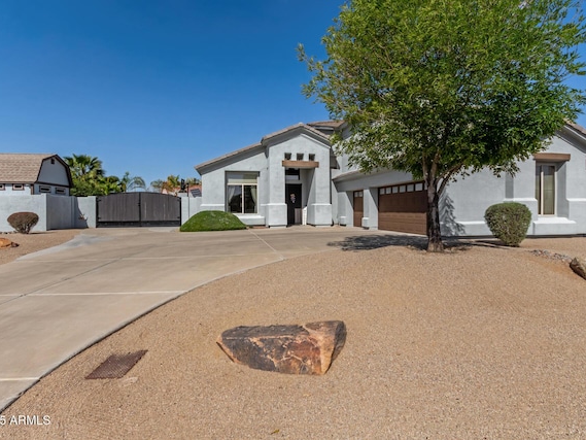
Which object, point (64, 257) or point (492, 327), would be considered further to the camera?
point (64, 257)

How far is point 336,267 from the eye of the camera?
6604 millimetres

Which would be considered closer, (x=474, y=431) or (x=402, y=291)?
(x=474, y=431)

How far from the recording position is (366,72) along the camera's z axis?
7300 millimetres

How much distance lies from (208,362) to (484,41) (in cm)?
679

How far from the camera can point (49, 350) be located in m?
4.12

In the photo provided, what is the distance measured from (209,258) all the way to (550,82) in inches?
361

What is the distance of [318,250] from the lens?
418 inches

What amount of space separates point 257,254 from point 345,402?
7.57 m

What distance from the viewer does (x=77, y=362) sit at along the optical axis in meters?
3.89

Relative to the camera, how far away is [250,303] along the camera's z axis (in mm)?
5189

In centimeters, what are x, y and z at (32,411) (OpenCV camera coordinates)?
(-232, 171, 304)

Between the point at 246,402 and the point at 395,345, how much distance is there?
1832 mm

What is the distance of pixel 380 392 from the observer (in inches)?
122

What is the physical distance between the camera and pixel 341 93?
7.79 metres

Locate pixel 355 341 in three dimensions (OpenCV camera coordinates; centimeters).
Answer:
(76, 147, 394)

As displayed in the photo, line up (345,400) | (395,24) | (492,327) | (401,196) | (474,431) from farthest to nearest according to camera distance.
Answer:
(401,196)
(395,24)
(492,327)
(345,400)
(474,431)

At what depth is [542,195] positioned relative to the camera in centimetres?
1469

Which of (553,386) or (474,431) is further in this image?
(553,386)

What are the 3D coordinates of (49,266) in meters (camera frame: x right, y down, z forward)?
(-6.62, 1.27, 9.27)

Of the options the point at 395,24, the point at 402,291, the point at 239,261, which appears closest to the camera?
the point at 402,291

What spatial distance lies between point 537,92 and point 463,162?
71.1 inches

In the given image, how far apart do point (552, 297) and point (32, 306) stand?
8590 millimetres
